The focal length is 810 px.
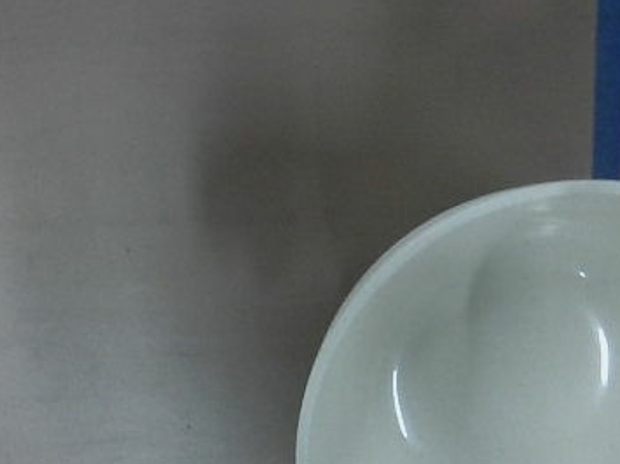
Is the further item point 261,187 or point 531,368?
point 531,368

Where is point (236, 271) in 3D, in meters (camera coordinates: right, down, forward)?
(-0.025, 0.013, 0.274)

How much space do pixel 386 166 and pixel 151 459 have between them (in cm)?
13.3

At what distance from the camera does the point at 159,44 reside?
0.845 feet

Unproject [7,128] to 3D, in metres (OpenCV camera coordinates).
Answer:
(-0.098, -0.034, 0.260)

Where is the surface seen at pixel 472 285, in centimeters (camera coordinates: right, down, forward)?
(5.6, 1.8, 28.1)

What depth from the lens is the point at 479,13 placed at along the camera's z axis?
0.858 ft

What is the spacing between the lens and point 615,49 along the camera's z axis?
10.50 inches

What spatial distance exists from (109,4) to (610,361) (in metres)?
0.206

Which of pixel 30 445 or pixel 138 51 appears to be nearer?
pixel 138 51

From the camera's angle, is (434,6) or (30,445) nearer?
(434,6)

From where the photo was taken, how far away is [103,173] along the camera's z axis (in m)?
0.265

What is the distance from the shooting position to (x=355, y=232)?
0.274m

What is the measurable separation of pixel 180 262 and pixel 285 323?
42 mm

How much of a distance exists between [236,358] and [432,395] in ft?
0.233

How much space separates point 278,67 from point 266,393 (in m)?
0.112

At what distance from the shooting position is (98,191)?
0.266 meters

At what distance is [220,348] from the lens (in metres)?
0.279

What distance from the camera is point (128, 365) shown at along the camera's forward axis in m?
0.279

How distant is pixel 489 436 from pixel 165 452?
11.8cm

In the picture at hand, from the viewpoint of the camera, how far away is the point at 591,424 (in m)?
0.290
